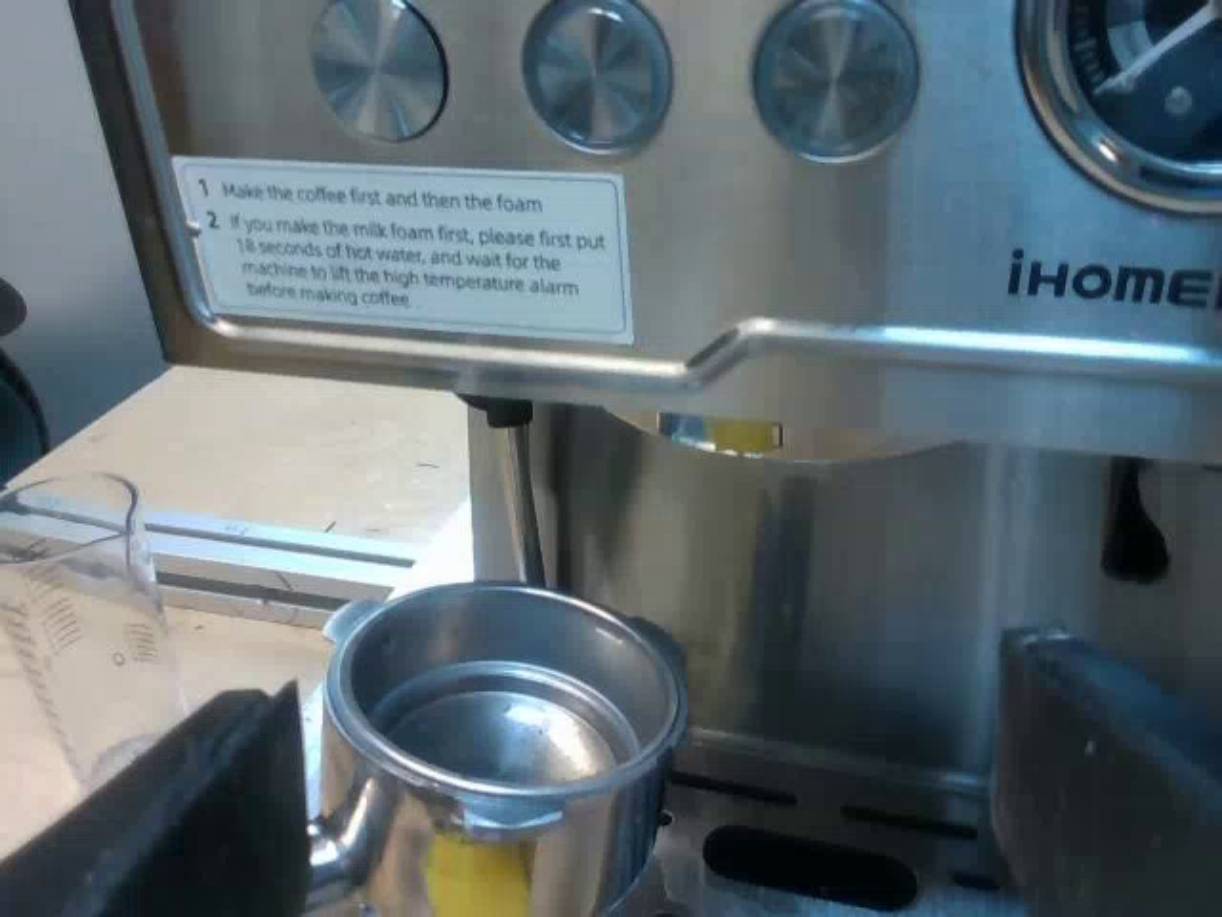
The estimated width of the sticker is 2.5 cm.
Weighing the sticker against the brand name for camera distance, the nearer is the brand name.
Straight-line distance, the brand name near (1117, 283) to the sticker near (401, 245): 9.8 cm.
